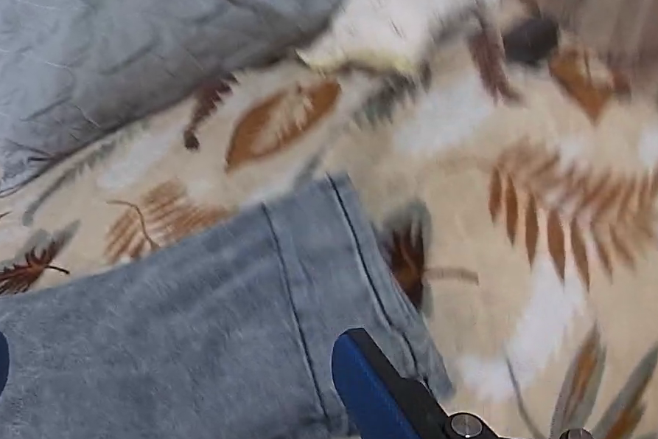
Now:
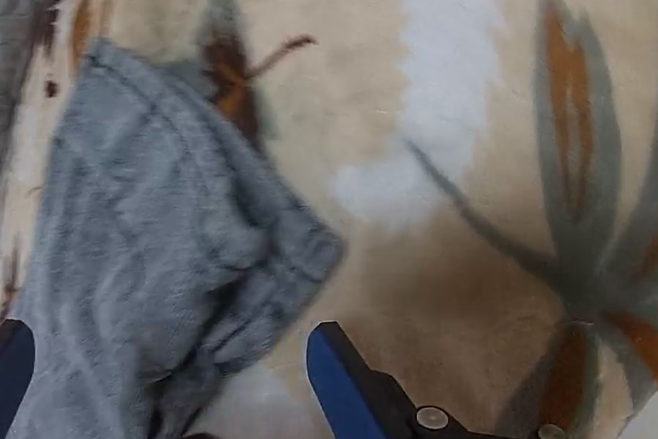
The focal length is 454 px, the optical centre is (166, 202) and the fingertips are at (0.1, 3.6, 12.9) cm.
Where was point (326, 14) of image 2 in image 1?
[490, 271]
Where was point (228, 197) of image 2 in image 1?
[401, 335]
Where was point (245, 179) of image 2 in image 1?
[415, 332]
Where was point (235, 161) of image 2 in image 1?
[411, 318]
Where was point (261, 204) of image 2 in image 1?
[422, 350]
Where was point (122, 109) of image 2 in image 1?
[332, 229]
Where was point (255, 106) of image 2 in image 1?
[422, 292]
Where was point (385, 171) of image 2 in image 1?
[490, 366]
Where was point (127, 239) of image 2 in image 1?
[295, 314]
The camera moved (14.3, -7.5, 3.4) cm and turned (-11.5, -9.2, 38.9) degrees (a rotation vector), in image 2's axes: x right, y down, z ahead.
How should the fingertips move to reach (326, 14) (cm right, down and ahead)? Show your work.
Match in image 1: (490, 271)
Lens distortion: too large to triangulate
Estimated depth ≈ 15.3 cm
Right of the camera ≈ 6.0 cm
Down from the camera ≈ -7.1 cm
Offset = (right, down, depth) - fingertips = (6.0, -7.1, 15.3) - (0.1, 3.6, 12.9) = (5.9, -10.7, 2.4) cm
Is that point where the fingertips would close? no
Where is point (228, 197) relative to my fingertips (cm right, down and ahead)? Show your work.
Match in image 1: (401, 335)
Lens distortion: too large to triangulate
Estimated depth ≈ 16.4 cm
Right of the camera = (x - centre x) · depth / focal length = (228 - 166) · 16.4 / 454 = 2.2 cm
Down from the camera = (y - centre y) · depth / focal length = (197 - 202) · 16.4 / 454 = -0.2 cm
Offset = (right, down, depth) - fingertips = (2.2, -0.2, 16.4) - (0.1, 3.6, 12.9) = (2.1, -3.8, 3.5) cm
Is that point where the fingertips would close? no
